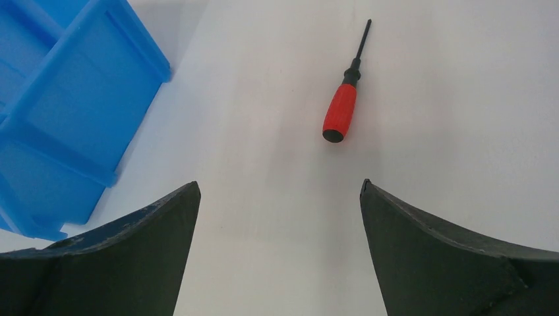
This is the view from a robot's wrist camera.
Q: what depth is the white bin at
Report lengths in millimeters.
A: Not in this picture
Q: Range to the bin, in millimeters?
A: 259
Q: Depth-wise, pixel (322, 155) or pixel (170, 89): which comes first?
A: pixel (322, 155)
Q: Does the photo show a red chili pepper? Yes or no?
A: No
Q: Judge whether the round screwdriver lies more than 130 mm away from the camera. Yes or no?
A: Yes
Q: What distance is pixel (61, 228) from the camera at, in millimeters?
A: 249
